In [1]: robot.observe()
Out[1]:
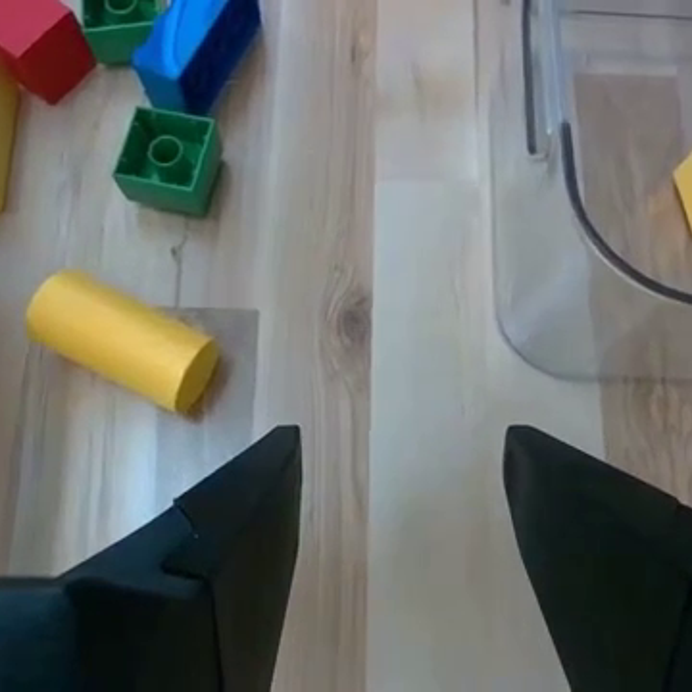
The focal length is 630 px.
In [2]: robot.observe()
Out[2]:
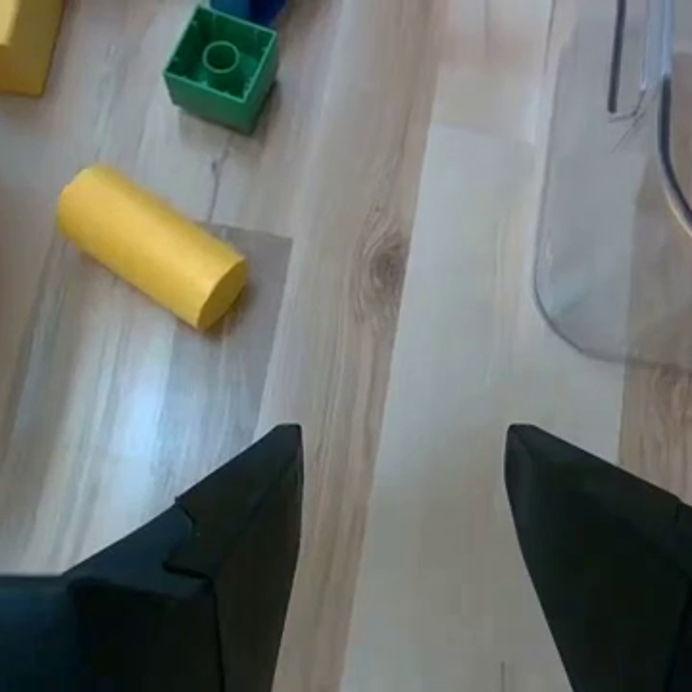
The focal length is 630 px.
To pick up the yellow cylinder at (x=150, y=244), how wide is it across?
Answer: 0.030 m.
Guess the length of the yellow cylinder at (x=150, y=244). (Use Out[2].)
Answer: 0.068 m.
